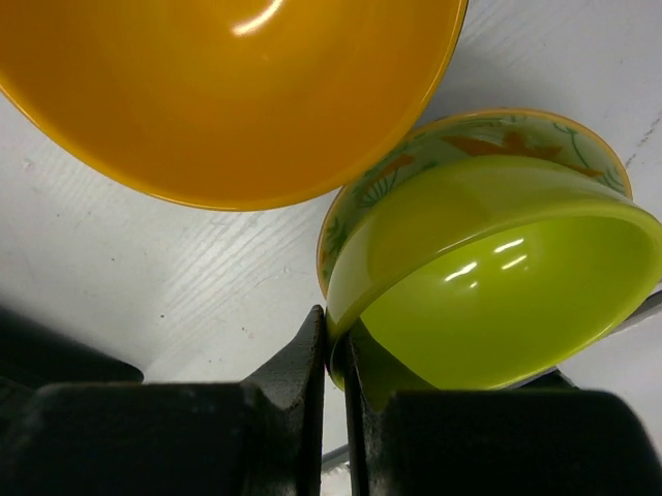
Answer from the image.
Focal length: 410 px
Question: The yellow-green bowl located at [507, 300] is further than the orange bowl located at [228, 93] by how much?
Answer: Approximately 3.3 cm

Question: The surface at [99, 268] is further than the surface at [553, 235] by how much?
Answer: Approximately 6.9 cm

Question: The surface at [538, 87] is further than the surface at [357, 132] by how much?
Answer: Approximately 4.9 cm

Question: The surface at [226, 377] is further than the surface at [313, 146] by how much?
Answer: Approximately 16.1 cm

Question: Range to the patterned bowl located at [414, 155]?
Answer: Approximately 12.8 cm

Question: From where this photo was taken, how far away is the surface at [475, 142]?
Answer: Approximately 12.4 cm

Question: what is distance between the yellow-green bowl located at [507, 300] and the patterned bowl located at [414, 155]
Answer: Approximately 8.4 cm

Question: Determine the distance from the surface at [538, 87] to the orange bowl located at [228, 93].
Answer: Approximately 12.7 cm

